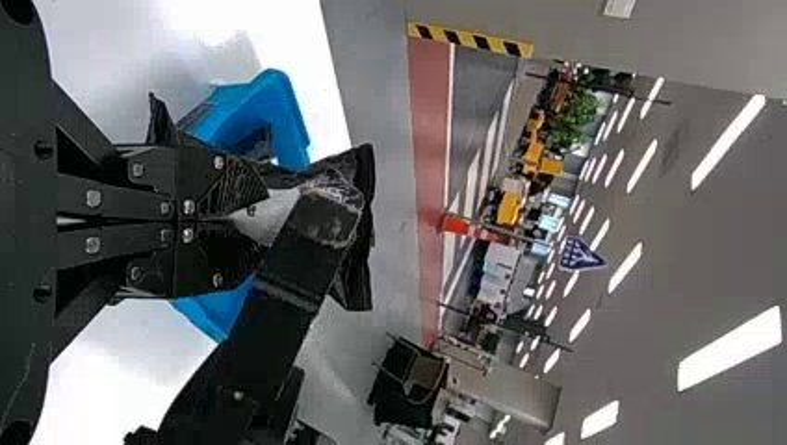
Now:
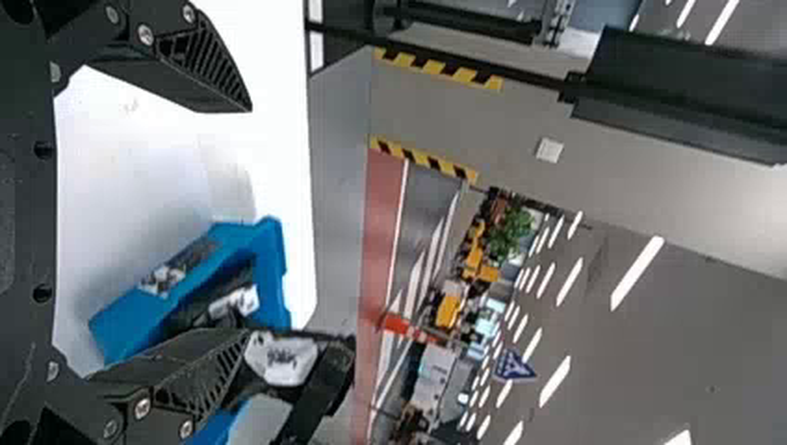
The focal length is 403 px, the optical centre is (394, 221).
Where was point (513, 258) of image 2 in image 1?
[576, 149]
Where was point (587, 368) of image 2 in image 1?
[660, 252]
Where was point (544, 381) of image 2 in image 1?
[614, 268]
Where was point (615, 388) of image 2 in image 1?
[693, 270]
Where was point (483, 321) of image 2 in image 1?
[546, 217]
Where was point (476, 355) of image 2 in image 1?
[540, 250]
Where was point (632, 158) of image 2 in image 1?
out of view
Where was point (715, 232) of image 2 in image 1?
out of view
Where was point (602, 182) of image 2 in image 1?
[688, 34]
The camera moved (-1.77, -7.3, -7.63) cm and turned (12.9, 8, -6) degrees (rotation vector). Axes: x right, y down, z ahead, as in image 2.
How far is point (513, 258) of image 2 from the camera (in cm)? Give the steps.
Match in image 1: (576, 149)
Lens distortion: small
Corrected for the turn = (576, 149) rotated by (-12.9, -8, 6) degrees = (512, 257)
Parallax in x = 512 - 513 = -1 px, too small to triangulate
Depth: about 1104.4 cm
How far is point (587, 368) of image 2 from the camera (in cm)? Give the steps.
Match in image 1: (660, 252)
Lens distortion: small
Corrected for the turn = (660, 252) rotated by (-12.9, -8, 6) degrees = (587, 365)
Parallax in y = 365 - 368 = -3 px, too small to triangulate
Depth: about 501.1 cm
